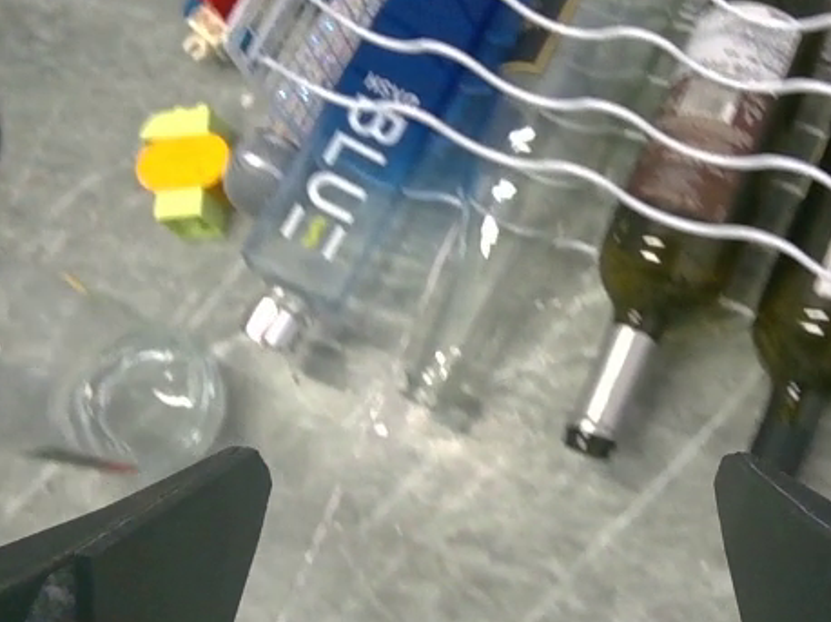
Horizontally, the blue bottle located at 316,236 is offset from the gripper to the left.
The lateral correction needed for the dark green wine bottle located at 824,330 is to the right.
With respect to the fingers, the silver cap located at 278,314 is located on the left.
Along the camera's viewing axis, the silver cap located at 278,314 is 44.0 centimetres out.
